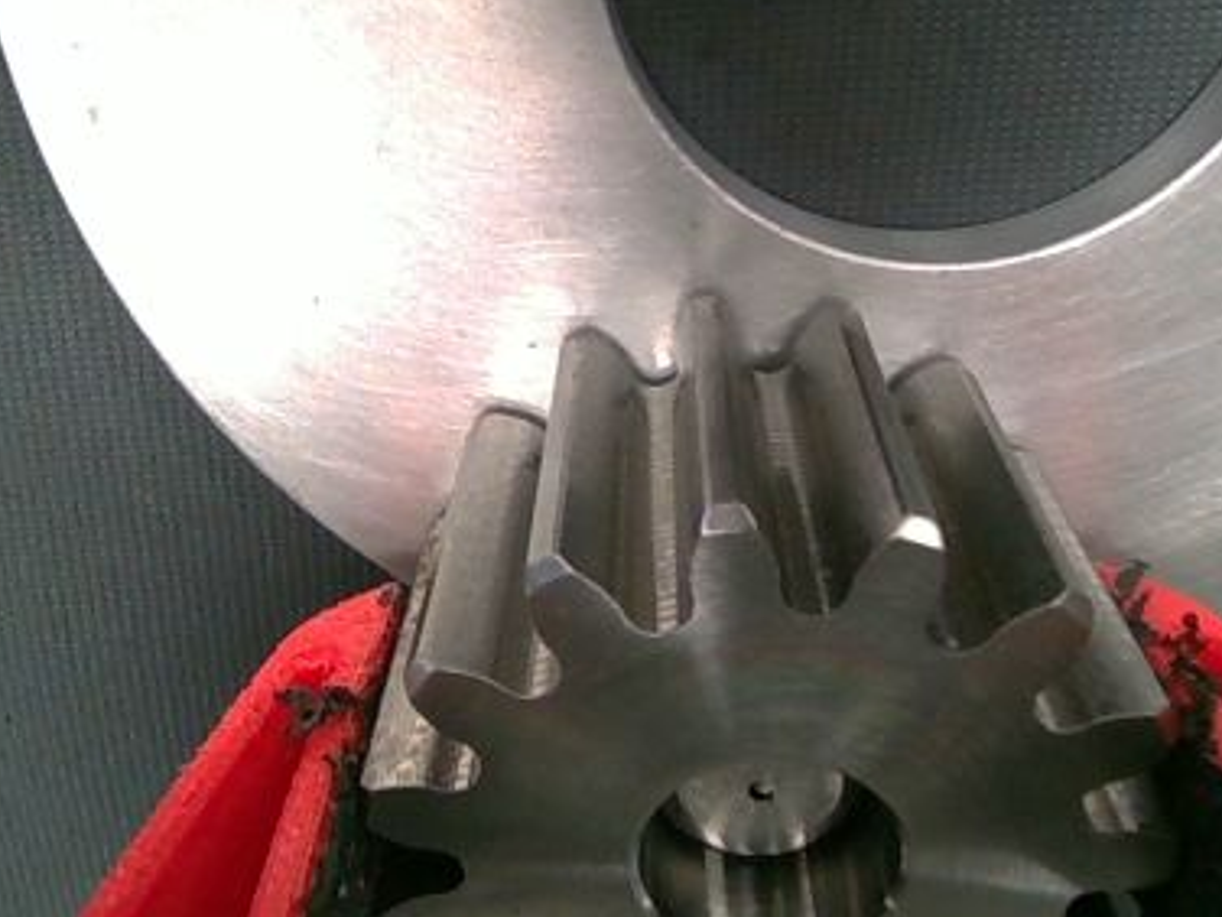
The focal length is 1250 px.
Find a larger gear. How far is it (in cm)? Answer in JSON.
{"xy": [771, 717], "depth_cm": 7.1}
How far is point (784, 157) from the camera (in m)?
0.096
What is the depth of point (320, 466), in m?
0.100
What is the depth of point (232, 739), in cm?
7.4
